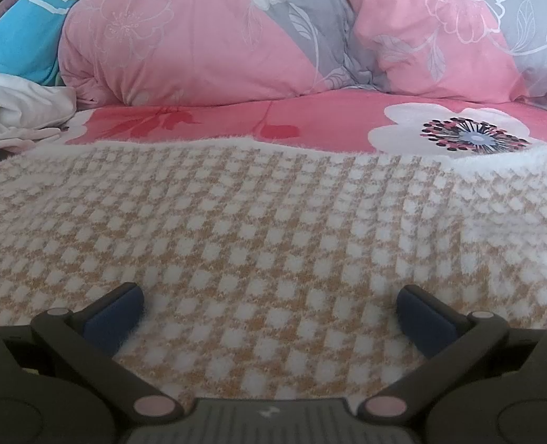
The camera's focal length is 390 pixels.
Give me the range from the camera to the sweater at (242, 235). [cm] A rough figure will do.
17 cm

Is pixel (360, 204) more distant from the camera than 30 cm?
no

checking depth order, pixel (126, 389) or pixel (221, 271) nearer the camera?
pixel (126, 389)

